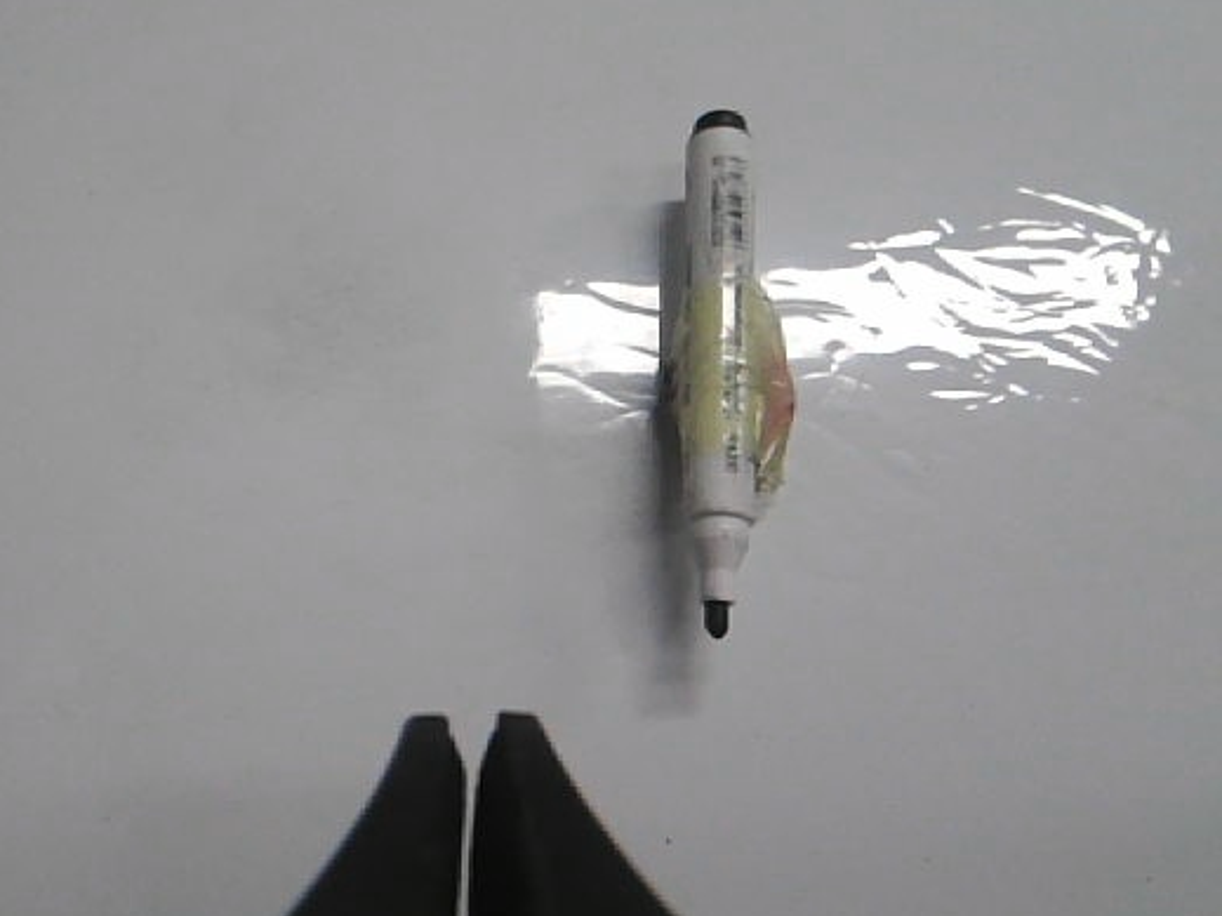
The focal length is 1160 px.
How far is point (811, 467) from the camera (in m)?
0.278
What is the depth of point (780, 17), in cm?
32.7
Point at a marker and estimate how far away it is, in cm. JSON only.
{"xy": [733, 385], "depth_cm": 25.5}
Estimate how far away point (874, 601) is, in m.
0.266
